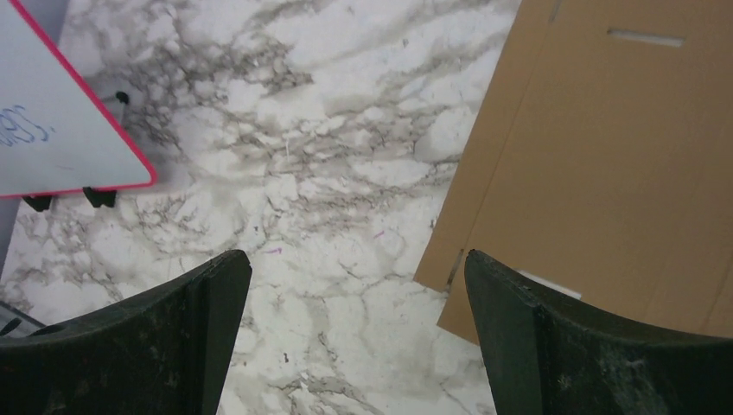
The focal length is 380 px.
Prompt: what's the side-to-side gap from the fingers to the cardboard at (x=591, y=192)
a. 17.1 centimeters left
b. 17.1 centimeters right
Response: b

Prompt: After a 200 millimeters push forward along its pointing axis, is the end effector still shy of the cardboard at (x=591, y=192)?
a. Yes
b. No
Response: b

